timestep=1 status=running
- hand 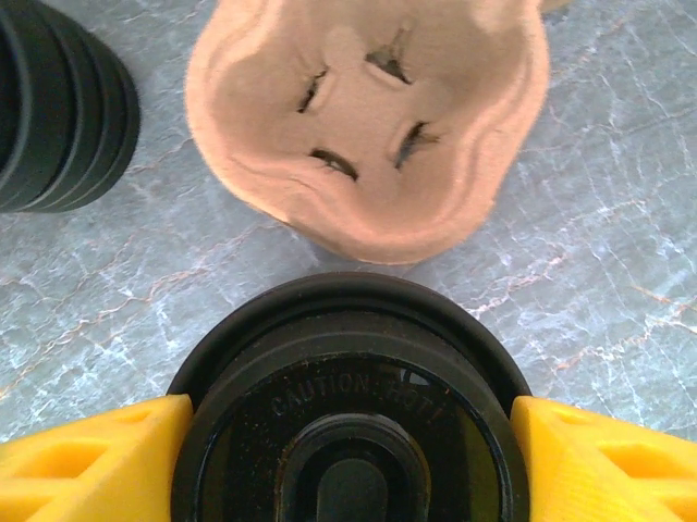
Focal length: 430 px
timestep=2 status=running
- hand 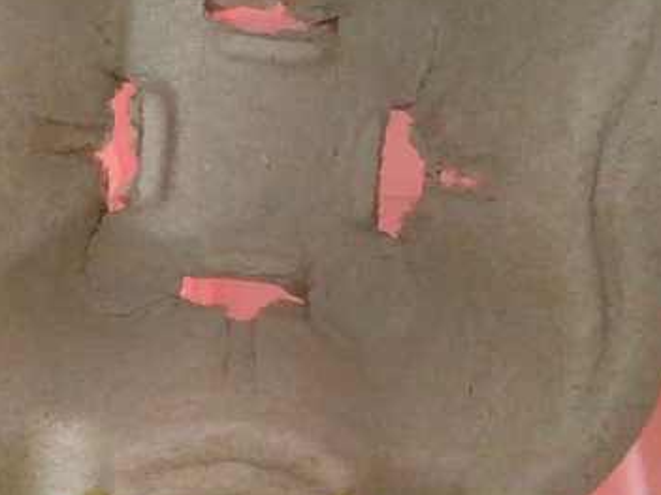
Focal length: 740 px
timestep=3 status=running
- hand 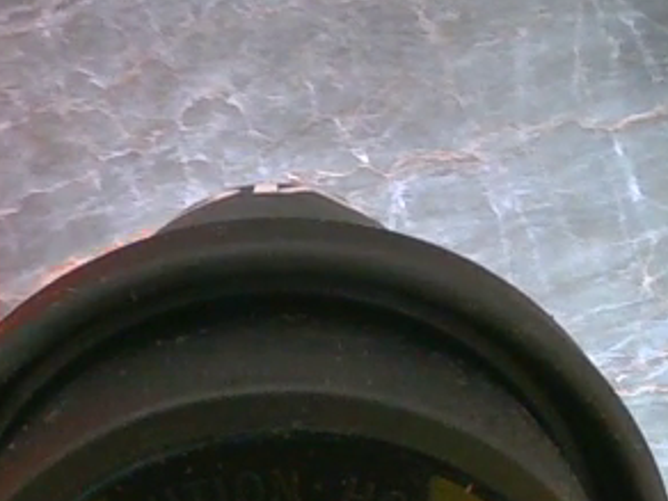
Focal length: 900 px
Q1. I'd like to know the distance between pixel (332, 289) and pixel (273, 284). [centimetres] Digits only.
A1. 0.6

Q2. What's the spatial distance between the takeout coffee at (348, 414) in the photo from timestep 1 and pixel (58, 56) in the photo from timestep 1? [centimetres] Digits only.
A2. 16.2

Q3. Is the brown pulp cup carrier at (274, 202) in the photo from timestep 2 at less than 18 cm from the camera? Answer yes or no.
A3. Yes

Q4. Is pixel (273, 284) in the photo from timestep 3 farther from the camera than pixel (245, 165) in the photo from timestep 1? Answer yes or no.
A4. No

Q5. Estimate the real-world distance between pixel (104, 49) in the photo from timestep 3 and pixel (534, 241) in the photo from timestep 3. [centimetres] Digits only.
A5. 16.2

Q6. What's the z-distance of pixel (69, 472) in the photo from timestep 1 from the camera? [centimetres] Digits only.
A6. 7.1

